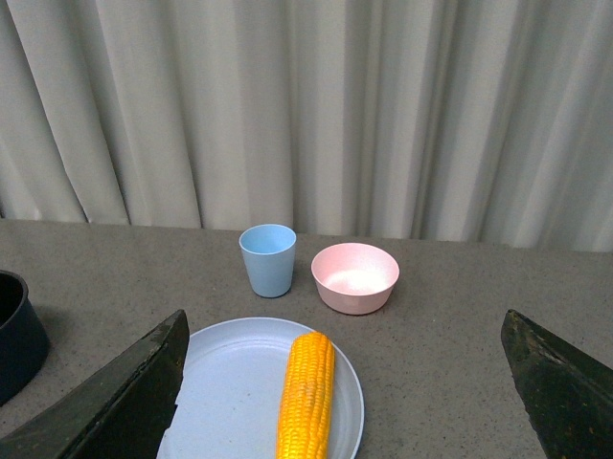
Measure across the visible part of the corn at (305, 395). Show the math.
Real size ≈ 4.6 cm
Edges: (282, 394), (332, 398)
Size in the image = sqrt((332 - 282)^2 + (398 - 394)^2) = 50 px
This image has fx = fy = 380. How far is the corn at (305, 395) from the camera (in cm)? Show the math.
Distance from the camera = focal length * real size / size in the image = 380 * 4.6 / 50 = 35.0 cm
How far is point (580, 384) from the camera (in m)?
0.07
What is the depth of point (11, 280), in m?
0.45
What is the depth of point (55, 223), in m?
0.74
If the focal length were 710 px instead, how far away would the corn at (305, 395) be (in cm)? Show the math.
Distance from the camera = focal length * real size / size in the image = 710 * 4.6 / 50 = 65.3 cm
